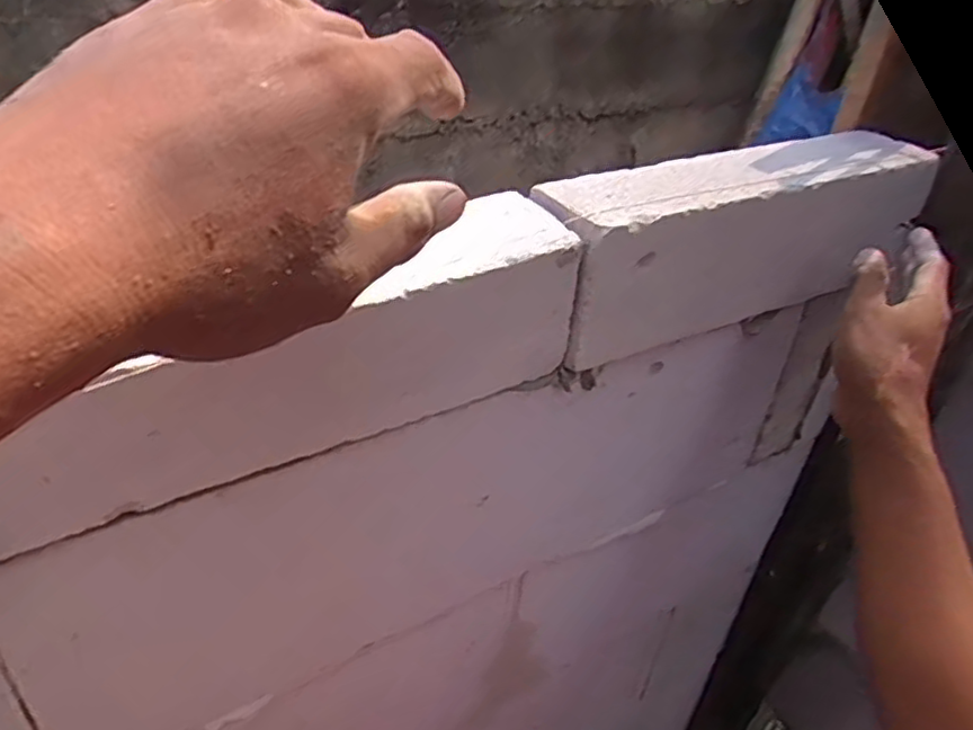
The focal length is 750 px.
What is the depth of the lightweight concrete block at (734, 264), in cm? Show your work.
Edges: (580, 272), (925, 200)
Actual size ~ 26.7 cm
Apparent size = sqrt((925 - 580)**2 + (272 - 200)**2) = 352 px
Distance = focal length * actual size / apparent size = 750 * 26.7 / 352 = 56.9 cm
